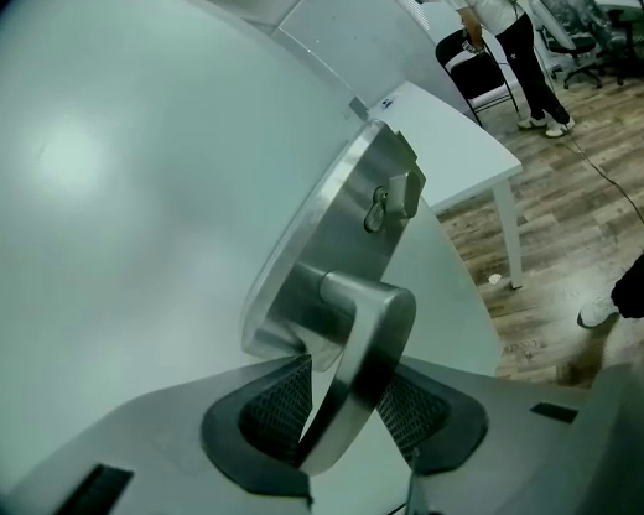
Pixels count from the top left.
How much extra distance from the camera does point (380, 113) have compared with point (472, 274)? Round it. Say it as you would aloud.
Fifty centimetres.
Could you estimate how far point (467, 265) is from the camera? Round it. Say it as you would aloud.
Ninety-four centimetres.
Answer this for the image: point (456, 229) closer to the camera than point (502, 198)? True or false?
False.
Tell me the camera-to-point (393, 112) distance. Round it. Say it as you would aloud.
One hundred sixteen centimetres.
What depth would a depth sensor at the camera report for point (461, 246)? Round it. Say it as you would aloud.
One hundred three centimetres.
